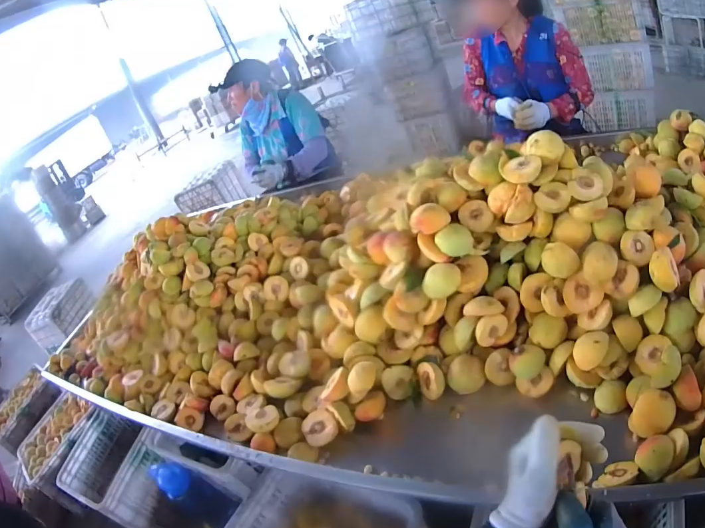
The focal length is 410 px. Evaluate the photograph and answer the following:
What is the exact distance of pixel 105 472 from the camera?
120.4 centimetres

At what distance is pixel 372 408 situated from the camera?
2.098 feet

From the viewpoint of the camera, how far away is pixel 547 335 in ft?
1.860

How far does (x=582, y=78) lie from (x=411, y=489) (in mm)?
1358

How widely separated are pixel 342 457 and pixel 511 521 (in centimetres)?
34.3

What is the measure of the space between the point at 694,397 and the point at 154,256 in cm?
124.3

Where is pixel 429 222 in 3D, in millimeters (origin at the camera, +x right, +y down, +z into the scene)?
(124, -67, 650)

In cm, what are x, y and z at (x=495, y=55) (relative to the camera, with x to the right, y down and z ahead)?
(50.5, -74.8, 125.3)

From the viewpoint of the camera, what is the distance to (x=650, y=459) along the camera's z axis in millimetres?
357

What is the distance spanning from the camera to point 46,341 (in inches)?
67.03

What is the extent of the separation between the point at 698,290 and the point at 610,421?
232mm

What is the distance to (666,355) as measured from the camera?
40.3 cm

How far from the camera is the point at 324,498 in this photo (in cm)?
87.6

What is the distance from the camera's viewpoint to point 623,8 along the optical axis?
151.9cm

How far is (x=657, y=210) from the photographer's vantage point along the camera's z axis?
0.498 metres

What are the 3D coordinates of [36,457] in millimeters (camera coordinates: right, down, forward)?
(-1274, 768, 1126)
